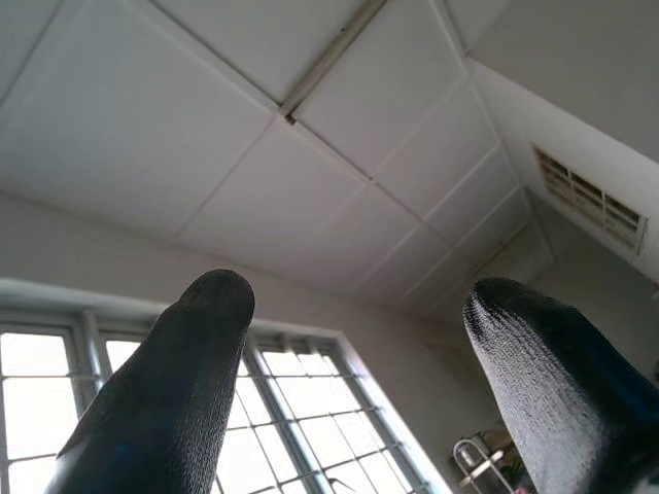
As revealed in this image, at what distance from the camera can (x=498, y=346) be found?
8.2cm

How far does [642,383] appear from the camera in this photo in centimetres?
5.9

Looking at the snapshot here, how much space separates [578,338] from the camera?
0.219 feet

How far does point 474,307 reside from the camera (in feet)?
0.31

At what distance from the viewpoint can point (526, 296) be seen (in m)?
0.08

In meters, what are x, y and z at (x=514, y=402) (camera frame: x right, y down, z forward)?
(0.034, 0.029, 0.076)

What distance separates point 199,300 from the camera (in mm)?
82

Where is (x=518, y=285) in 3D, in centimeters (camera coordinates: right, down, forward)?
(3.8, 0.8, 8.5)

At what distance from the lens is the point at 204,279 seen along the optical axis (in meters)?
0.09

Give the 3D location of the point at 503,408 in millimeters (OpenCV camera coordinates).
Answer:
(34, 33, 83)

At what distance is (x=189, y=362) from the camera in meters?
0.07

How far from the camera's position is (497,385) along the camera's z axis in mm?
83
